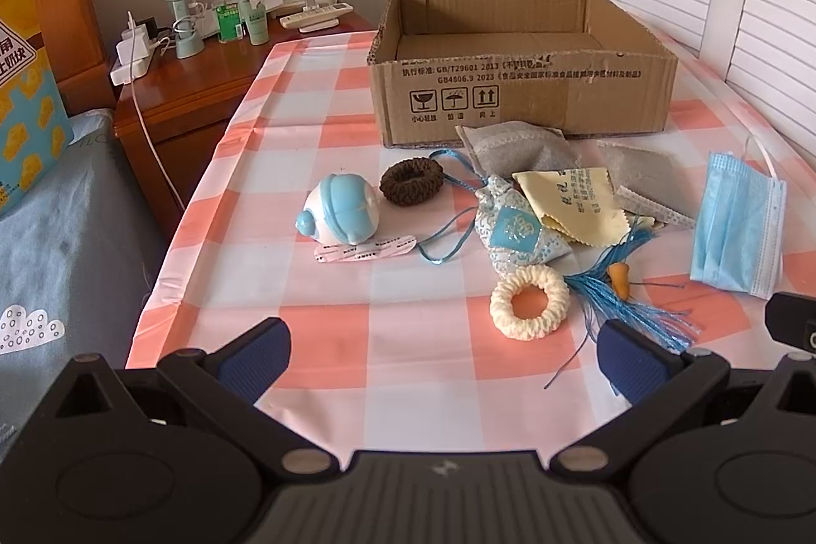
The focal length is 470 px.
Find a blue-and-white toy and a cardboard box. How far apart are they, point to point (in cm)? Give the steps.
Blue-and-white toy: at (342, 207), depth: about 28.0 cm
Cardboard box: at (500, 59), depth: about 34.1 cm
Offset across the image: about 15.2 cm
Depth offset = 34.1 - 28.0 = 6.1 cm
Distance = sqrt(offset across the image^2 + depth offset^2) = sqrt(15.2^2 + 6.1^2) = 16.4 cm
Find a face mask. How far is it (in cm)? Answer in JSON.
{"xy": [739, 227], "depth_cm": 25.9}
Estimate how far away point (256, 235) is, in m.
0.317
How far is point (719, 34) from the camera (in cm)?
51.1
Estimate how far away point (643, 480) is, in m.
0.052
